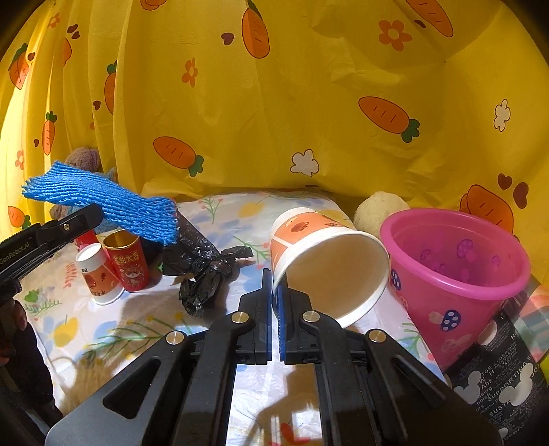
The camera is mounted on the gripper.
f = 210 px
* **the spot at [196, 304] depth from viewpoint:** 20 cm.
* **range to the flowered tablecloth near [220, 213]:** 49 cm.
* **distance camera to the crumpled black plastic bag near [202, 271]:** 26 cm.
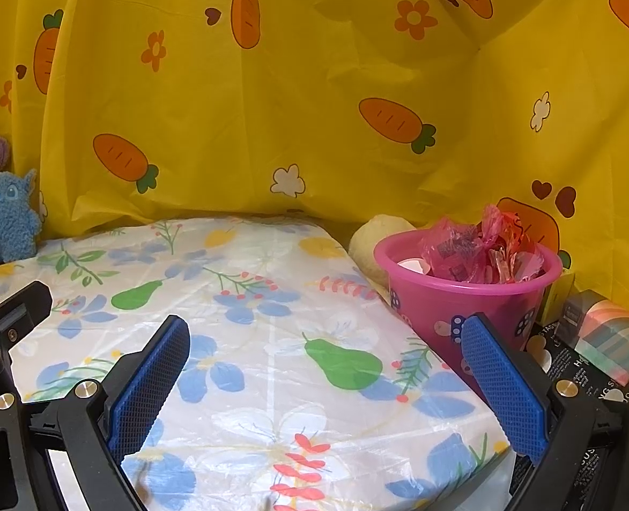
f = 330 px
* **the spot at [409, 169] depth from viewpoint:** 67 cm.
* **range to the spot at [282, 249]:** 53 cm.
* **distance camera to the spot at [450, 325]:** 32 cm.
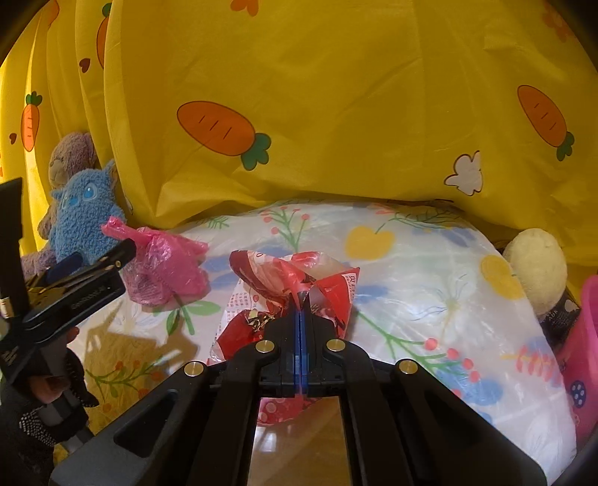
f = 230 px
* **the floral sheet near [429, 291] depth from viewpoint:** 20 cm.
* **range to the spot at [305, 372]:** 7 cm.
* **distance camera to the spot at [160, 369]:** 17 cm.
